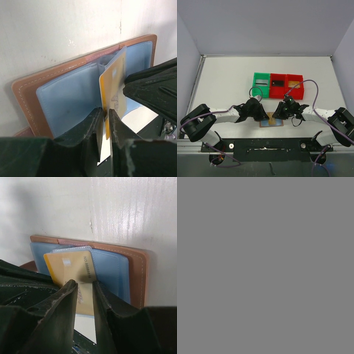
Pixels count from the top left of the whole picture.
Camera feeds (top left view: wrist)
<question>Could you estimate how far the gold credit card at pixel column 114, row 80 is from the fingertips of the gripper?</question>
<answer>0.03 meters</answer>
